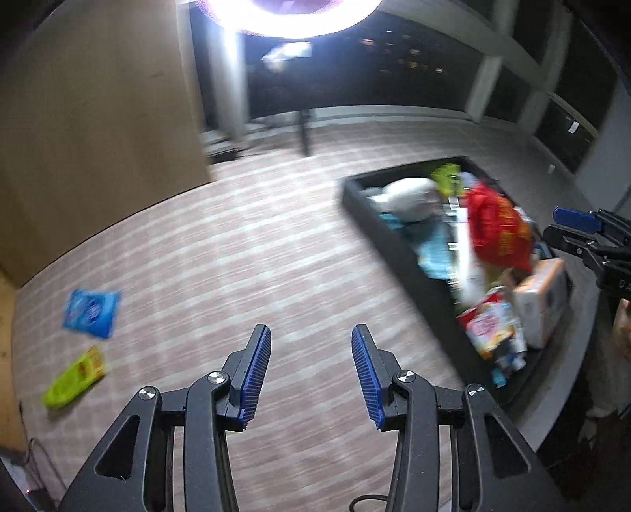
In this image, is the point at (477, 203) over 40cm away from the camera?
Nope
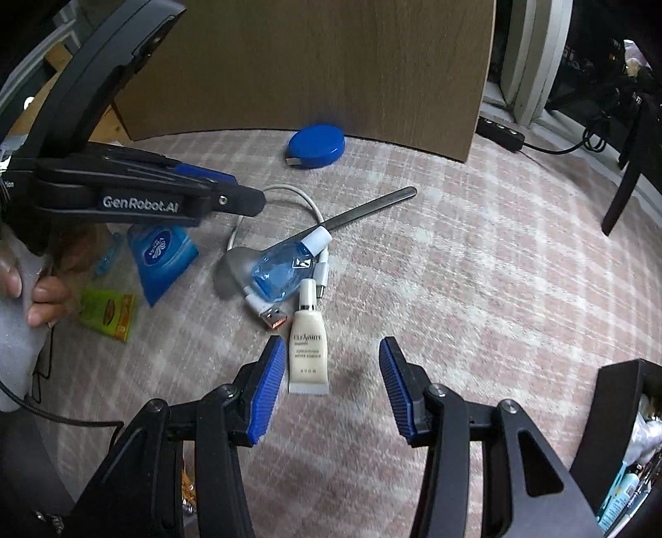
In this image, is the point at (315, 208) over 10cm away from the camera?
Yep
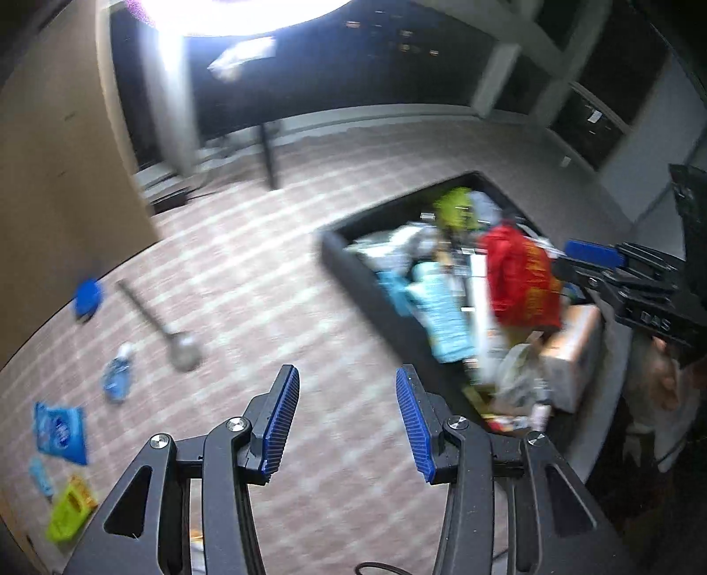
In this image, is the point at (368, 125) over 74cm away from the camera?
Nope
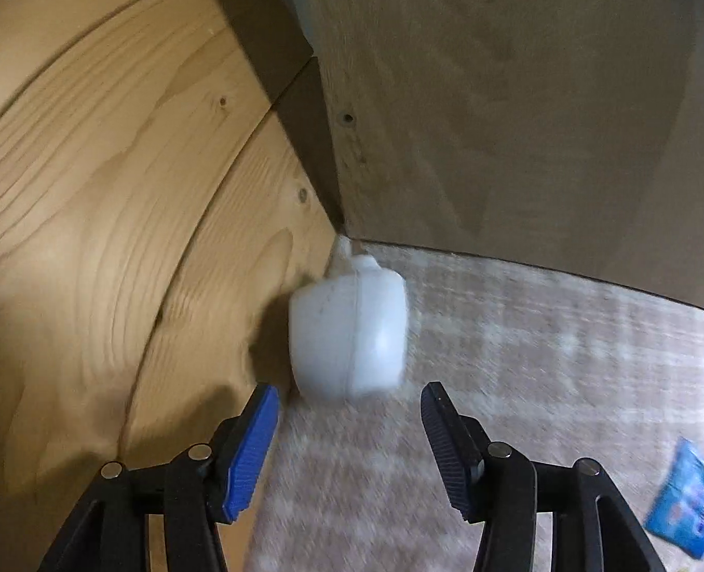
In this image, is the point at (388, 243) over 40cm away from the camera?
Nope
